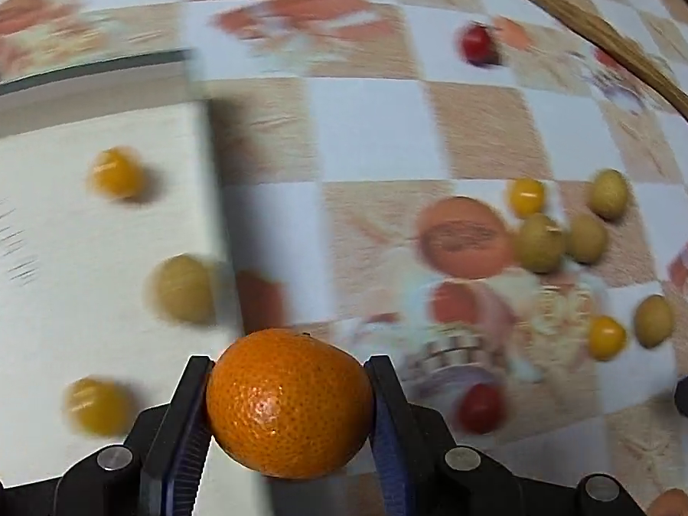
Does the width of the orange at x=287, y=400 exceed 2 cm?
1. No
2. Yes
Answer: 2. Yes
For this image, determine the depth of the red tomato at x=483, y=410.
1. 7.8 cm
2. 16.8 cm
Answer: 2. 16.8 cm
The orange at x=287, y=400 — depth?
1. 5.5 cm
2. 9.2 cm
Answer: 2. 9.2 cm
